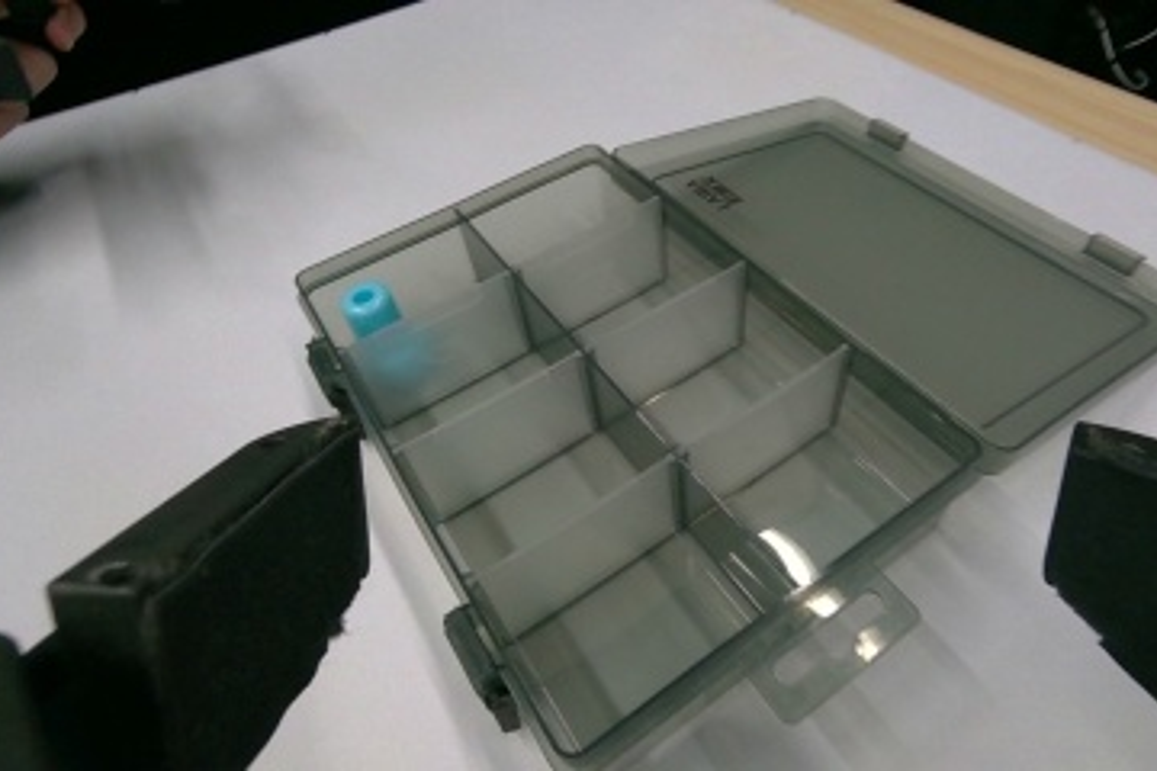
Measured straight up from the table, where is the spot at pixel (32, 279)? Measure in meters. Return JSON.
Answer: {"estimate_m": 0.000}
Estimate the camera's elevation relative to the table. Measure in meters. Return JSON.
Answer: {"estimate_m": 0.198}
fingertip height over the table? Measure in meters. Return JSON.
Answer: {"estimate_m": 0.107}
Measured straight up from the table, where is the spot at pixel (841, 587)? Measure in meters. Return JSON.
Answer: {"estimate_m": 0.035}
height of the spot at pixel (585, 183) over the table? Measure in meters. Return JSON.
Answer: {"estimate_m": 0.032}
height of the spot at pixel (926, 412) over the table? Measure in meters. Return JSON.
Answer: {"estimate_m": 0.039}
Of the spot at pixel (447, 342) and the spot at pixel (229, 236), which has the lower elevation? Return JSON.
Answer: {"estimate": "spot at pixel (229, 236)"}
